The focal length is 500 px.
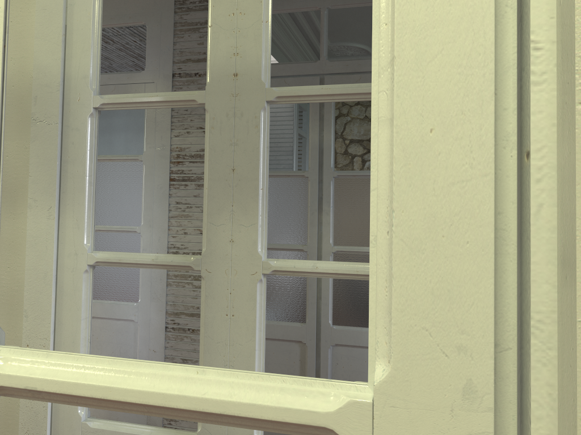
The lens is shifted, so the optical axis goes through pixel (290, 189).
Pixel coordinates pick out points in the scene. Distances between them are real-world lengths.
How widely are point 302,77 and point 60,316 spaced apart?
73.6 inches

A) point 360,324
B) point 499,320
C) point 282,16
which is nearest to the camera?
point 499,320

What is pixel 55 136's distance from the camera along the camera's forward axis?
1413 millimetres

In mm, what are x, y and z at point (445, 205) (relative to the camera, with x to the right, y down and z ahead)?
(103, 11, 334)

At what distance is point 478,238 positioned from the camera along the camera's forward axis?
0.33m

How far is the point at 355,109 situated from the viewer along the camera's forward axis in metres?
2.75

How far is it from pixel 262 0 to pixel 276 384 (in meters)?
1.11

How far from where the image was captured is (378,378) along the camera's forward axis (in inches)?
13.5

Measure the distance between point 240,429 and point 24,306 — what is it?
0.70 metres

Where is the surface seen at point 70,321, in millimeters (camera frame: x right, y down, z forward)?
(-609, 365, 1387)

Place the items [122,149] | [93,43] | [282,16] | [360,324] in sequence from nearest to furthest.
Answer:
[93,43], [360,324], [282,16], [122,149]

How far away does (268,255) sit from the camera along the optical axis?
112 inches

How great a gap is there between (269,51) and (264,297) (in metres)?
0.63

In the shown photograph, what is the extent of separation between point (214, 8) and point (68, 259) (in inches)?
31.3

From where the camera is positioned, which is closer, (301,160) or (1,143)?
(1,143)

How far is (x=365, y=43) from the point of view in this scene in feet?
9.04

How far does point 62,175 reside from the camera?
4.64ft

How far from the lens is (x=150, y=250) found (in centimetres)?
301

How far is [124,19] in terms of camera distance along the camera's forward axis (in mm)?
3125

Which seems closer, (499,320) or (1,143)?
(499,320)

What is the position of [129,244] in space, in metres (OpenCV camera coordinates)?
(-0.98, 0.34, 3.06)

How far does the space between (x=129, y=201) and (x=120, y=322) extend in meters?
0.74
